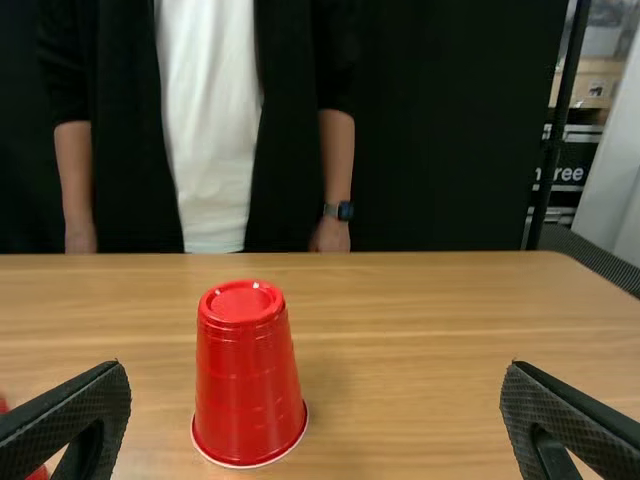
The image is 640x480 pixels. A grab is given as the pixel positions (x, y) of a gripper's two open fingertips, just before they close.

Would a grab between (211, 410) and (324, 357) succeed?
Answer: No

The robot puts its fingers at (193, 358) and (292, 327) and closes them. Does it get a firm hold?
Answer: Yes

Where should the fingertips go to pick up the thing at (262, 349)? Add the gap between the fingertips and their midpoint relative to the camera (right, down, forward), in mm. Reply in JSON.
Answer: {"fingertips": [[181, 350], [305, 336]], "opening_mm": 90, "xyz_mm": [-50, 75, 285]}

